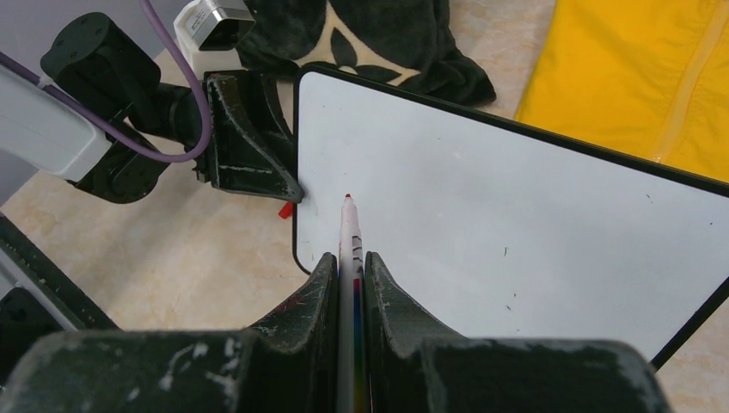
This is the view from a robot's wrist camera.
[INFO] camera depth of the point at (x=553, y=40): 432 mm
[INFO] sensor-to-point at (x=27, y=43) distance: 528 mm
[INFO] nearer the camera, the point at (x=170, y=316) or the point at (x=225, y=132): the point at (x=225, y=132)
